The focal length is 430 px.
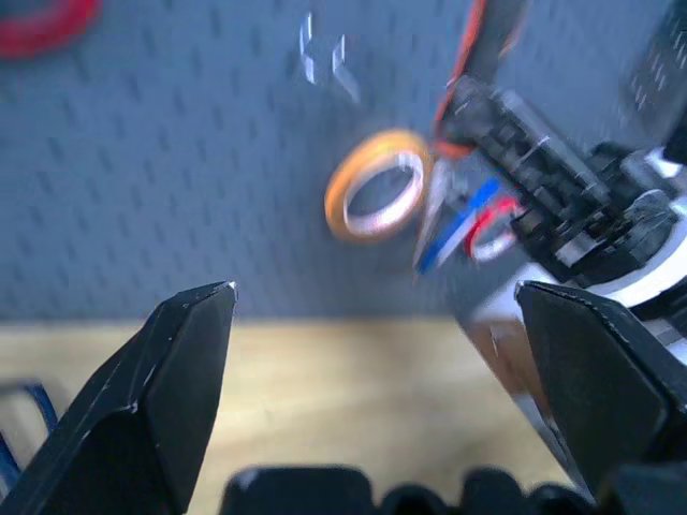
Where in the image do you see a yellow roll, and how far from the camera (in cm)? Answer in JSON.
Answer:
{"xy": [332, 210], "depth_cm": 36.2}

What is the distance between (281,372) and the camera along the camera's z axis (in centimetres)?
37.7

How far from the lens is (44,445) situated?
0.06 metres

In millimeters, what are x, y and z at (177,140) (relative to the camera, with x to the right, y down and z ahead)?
(-103, -75, 262)

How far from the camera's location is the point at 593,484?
0.07 m

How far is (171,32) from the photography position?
0.22 m

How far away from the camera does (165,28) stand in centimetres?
21.4

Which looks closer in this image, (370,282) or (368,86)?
(368,86)

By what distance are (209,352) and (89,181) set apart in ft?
0.72

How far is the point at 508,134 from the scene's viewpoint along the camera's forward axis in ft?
0.55

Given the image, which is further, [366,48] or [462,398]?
[462,398]

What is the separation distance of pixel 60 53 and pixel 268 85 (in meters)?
0.11

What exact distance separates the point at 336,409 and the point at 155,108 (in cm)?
28.6

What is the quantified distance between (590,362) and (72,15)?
0.24 meters

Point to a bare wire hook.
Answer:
(310, 68)

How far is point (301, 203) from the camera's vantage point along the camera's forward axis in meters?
0.35

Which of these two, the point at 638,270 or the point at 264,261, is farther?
the point at 264,261

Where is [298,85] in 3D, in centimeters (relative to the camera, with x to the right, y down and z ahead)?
(-2.9, -11.4, 27.2)

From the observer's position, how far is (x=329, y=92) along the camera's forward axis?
0.942 feet
